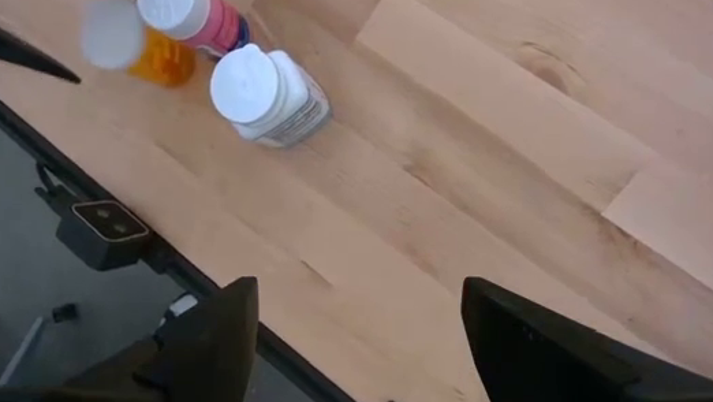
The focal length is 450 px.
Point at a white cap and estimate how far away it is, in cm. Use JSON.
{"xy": [246, 79], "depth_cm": 23.1}
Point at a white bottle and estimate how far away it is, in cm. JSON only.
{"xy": [267, 96], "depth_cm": 22.9}
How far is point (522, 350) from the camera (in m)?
0.081
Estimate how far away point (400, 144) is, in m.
0.295
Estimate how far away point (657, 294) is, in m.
0.260
